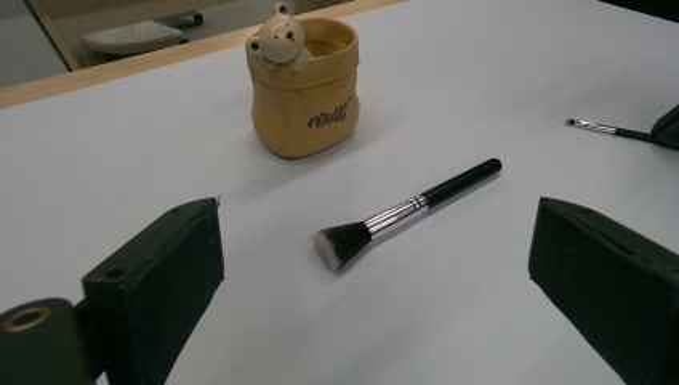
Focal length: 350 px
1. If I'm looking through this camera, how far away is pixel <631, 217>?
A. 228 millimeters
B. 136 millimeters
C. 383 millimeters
A
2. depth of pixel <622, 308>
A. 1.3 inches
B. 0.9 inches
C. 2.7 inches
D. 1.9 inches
C
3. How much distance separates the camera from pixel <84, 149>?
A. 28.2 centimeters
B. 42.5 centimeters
A
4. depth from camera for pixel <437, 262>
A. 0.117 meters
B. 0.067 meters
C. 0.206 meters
C
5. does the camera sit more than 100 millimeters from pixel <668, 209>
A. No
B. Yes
B
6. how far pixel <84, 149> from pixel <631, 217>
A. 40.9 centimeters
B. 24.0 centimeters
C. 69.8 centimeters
A
